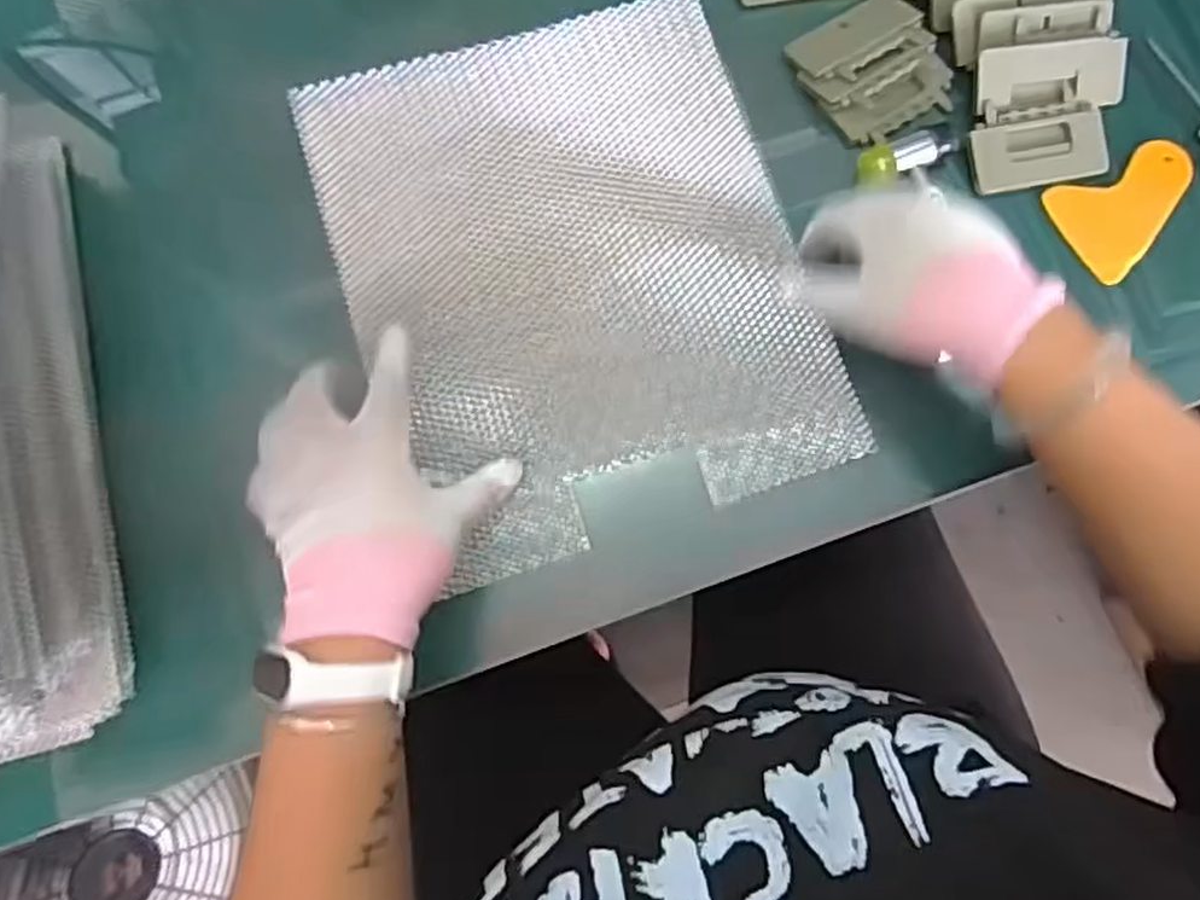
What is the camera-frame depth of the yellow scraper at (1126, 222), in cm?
53.3
